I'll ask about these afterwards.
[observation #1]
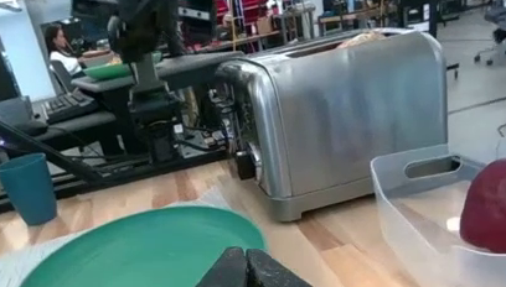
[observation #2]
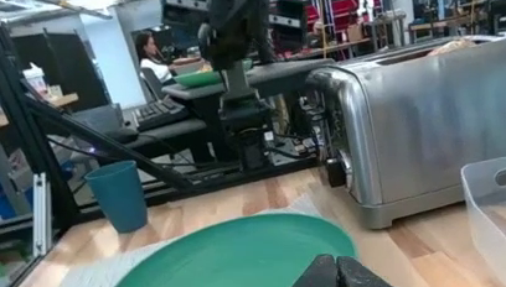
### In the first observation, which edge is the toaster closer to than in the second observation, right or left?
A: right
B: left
B

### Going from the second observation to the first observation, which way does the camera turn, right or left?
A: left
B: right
B

